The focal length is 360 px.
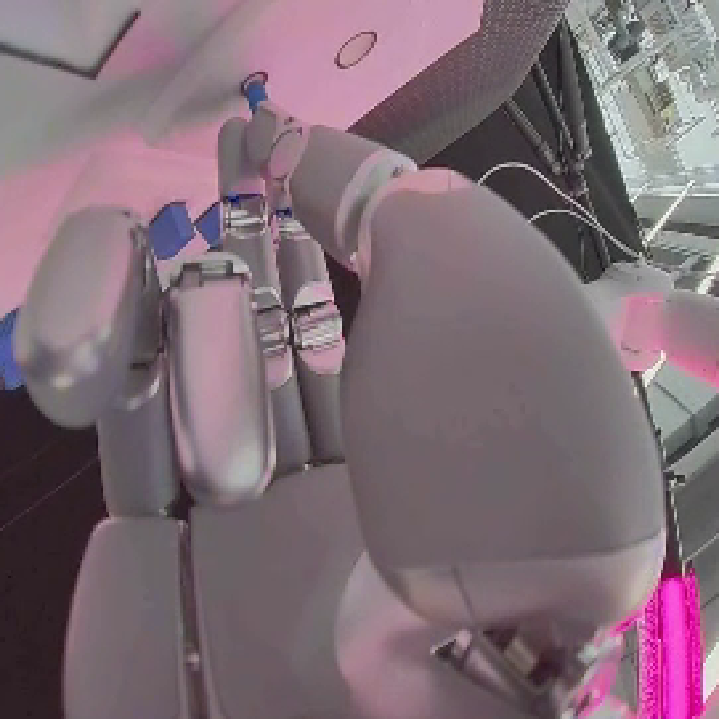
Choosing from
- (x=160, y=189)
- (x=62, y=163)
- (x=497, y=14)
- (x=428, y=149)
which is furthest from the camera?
(x=428, y=149)

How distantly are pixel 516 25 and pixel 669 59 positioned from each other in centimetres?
373.0

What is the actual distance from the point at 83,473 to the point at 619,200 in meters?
1.93

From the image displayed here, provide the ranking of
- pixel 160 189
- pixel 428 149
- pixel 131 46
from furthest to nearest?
pixel 428 149, pixel 160 189, pixel 131 46

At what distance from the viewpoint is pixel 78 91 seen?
7.1 centimetres

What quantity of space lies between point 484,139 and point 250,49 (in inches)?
24.67

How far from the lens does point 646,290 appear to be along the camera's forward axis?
1.288 feet

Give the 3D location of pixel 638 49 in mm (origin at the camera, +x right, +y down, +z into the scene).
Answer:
(2662, -2158, 2155)

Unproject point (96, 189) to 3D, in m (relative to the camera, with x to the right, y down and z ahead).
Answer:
(-0.108, -0.048, 0.116)

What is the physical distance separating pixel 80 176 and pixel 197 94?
52 millimetres

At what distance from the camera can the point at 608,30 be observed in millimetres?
2214

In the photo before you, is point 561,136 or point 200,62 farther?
point 561,136

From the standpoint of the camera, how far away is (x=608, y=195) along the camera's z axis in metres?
1.16

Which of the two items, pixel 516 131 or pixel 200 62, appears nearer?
pixel 200 62

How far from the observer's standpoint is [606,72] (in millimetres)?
2450

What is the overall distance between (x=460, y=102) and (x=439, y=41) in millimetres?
215

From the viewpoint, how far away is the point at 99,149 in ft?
0.32

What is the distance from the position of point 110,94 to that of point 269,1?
55mm

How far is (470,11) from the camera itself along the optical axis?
0.17 meters

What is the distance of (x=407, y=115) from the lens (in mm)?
299

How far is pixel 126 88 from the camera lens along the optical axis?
3.27 inches

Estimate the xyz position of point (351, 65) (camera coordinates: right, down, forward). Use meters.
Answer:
(-0.005, -0.113, 0.148)

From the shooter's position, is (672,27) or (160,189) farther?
(672,27)
